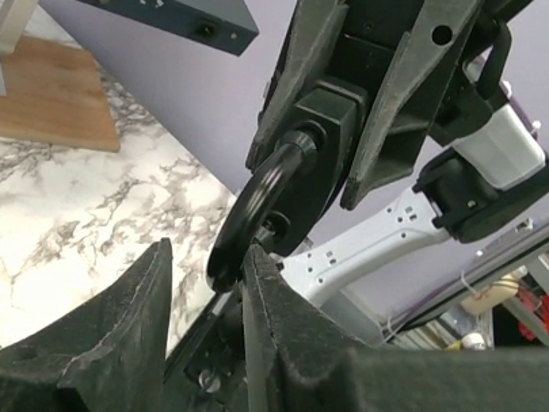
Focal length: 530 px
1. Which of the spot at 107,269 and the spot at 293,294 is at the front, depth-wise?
spot at 293,294
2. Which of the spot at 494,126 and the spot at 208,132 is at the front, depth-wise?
spot at 494,126
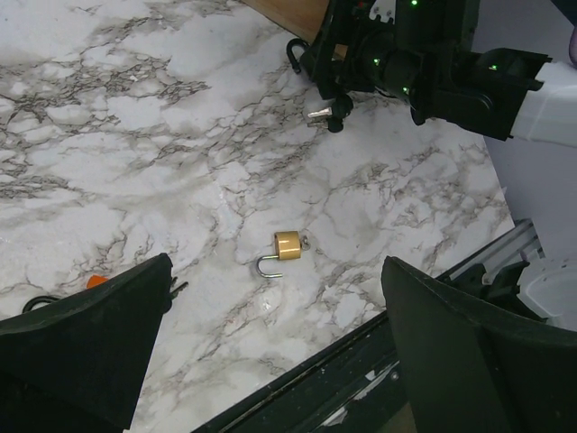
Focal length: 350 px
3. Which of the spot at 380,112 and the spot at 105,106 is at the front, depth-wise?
spot at 105,106
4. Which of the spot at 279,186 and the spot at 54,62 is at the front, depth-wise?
spot at 54,62
